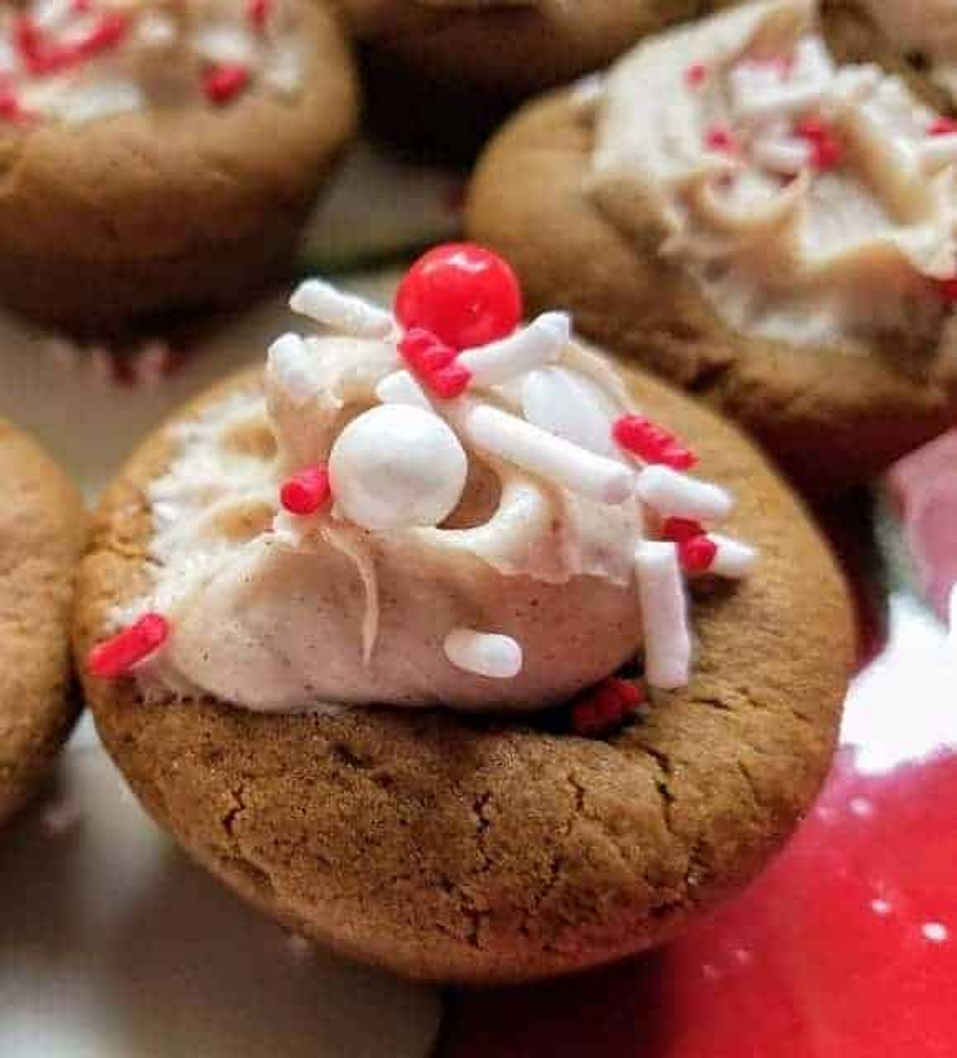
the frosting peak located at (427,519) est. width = 0.032 m
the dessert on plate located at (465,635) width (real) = 0.044 m
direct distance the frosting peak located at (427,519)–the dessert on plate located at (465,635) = 0.007 m
